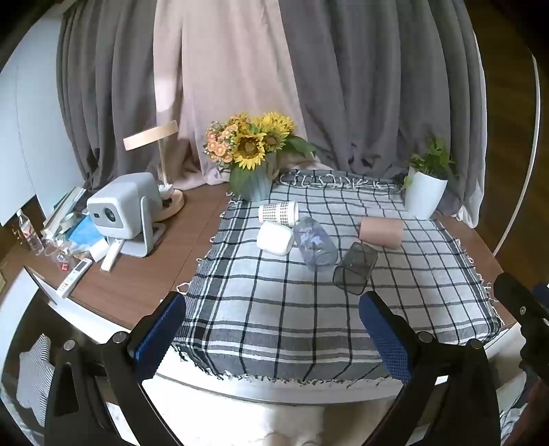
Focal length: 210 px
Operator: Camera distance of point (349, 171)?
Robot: It's about 28.6 in away.
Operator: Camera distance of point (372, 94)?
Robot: It's about 20.6 in away.
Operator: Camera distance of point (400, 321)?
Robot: It's about 2.9 in away.
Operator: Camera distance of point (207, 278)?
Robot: It's about 16.7 in away.
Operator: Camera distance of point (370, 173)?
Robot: It's about 27.6 in away.
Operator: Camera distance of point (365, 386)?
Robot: It's about 15.8 in away.
